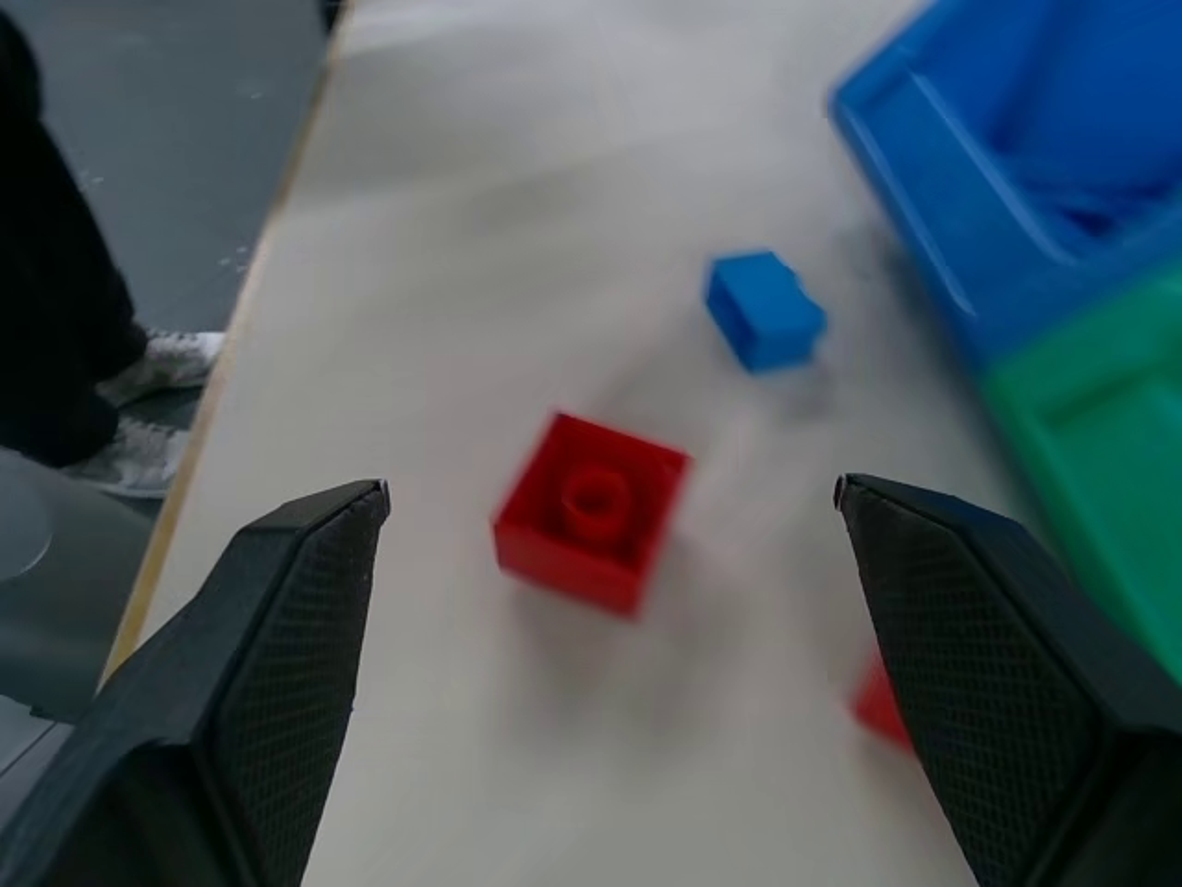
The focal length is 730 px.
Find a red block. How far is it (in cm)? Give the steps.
Location: (580, 525)
Edges: (557, 590), (613, 432)
Size in pixels = sqrt((613 - 557)^2 + (590 - 432)^2) = 168 px
Actual size: about 3.6 cm
Depth = focal length * actual size / size in pixels = 730 * 3.6 / 168 = 15.6 cm
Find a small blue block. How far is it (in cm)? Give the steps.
Location: (761, 309)
Edges: (729, 258), (799, 362)
Size in pixels = sqrt((799 - 729)^2 + (362 - 258)^2) = 125 px
Actual size: about 3.6 cm
Depth = focal length * actual size / size in pixels = 730 * 3.6 / 125 = 21.0 cm
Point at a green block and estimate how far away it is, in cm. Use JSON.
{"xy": [1085, 405], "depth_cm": 15.6}
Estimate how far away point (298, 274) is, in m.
0.233
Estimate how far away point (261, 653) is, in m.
0.063
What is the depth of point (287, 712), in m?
0.067
